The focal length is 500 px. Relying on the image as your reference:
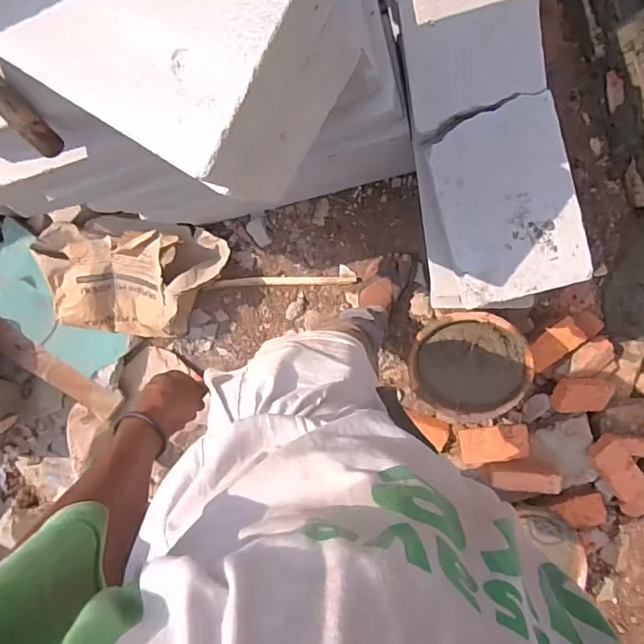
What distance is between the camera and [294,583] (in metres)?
0.17

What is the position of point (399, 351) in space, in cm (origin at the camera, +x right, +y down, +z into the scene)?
(19.3, 7.2, 122.4)

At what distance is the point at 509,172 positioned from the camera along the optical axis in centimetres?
73.8

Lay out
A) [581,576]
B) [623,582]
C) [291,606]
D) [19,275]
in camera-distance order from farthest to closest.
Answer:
[19,275] → [623,582] → [581,576] → [291,606]

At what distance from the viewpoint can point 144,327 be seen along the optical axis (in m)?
1.28

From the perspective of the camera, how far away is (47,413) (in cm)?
143.4

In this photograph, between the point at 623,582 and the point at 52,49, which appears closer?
the point at 52,49

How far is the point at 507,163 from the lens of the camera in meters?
0.74

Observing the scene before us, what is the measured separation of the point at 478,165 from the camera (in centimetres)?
74.5

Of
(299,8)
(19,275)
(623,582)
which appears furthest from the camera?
(19,275)

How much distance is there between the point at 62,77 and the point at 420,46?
53.1 centimetres

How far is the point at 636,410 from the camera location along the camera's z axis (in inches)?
47.66

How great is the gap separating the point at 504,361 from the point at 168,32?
878 mm

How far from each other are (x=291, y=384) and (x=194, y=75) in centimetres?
27.0

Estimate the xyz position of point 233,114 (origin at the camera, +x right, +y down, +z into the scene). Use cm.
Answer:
(-6.8, -15.9, 38.7)

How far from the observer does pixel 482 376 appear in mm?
1033

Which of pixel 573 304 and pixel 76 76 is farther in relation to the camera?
pixel 573 304

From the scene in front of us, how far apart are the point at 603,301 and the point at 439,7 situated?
85.9 centimetres

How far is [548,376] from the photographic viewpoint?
3.952 ft

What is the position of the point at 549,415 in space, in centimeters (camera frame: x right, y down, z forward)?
(55.6, 22.9, 119.3)

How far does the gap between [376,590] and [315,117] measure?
0.47 meters

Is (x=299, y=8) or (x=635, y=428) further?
(x=635, y=428)

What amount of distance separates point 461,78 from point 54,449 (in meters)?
1.39
